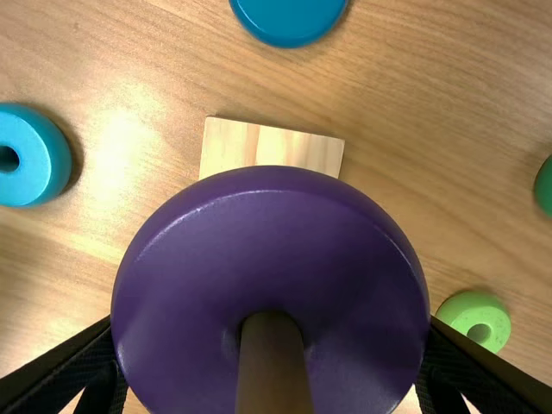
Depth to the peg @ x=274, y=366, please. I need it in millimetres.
57 millimetres or so.

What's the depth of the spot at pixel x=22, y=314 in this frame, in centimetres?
I'd say 24.8 centimetres.

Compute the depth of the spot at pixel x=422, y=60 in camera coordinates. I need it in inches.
Looks like 8.0 inches.

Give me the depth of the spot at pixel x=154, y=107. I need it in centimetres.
Around 20.7 centimetres.

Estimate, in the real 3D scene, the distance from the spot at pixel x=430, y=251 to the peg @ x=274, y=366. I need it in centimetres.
~21.9 centimetres

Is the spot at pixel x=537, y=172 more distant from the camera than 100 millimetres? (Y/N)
Y

